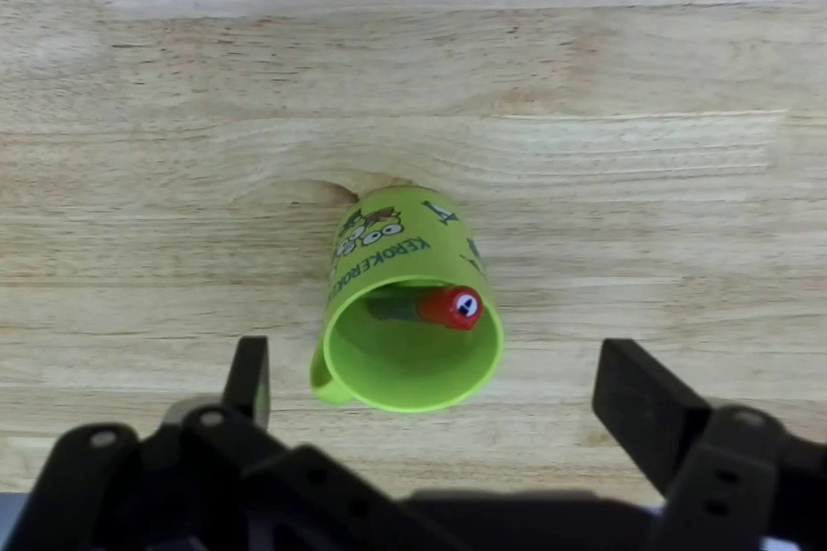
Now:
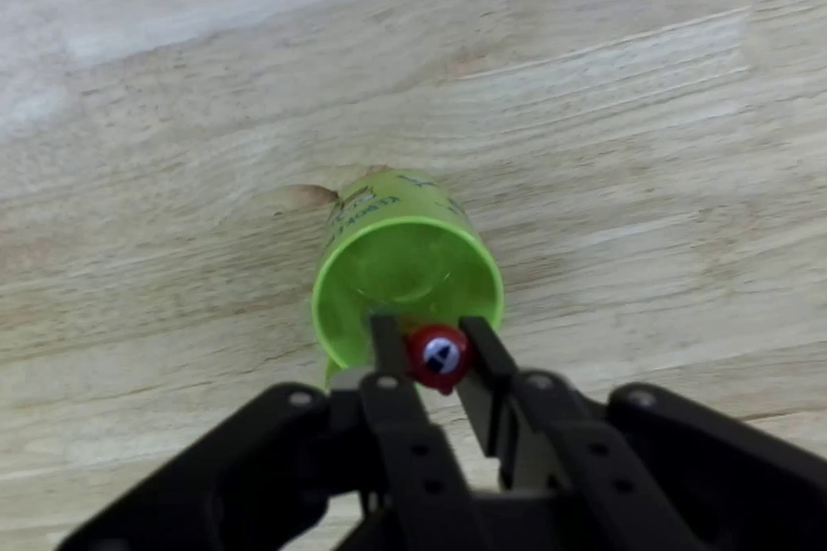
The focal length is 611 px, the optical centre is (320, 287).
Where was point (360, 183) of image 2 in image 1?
[384, 197]
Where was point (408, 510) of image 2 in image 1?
on the gripper
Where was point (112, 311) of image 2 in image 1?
[107, 259]
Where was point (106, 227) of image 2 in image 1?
[115, 180]
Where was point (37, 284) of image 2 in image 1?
[33, 220]
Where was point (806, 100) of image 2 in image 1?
[806, 204]
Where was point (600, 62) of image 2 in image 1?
[639, 130]
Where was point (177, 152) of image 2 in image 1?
[204, 125]
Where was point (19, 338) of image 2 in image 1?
[6, 266]
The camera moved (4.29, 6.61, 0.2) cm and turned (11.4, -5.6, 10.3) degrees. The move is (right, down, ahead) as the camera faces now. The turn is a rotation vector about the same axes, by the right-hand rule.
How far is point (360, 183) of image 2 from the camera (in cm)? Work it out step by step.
Same point in image 1: (384, 197)
Lens distortion: small
Corrected for the turn = (384, 197) rotated by (-11.4, 5.6, -10.3) degrees = (438, 303)
Parallax in y = 303 − 183 = 120 px
Pixels from centre = 303 − 287 = 16 px
Depth = (focal length × move down − pixels from centre × move ahead) / parallax = (611 × 6.61 − 16 × 0.2) / 120 = (4038.71 − 3.2) / 120 = 4035.51 / 120 = 33.6 cm
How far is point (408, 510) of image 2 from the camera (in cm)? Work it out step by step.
Same point in image 1: it moves with the camera, so can't triangulate
Estimated depth ≈ 8.4 cm
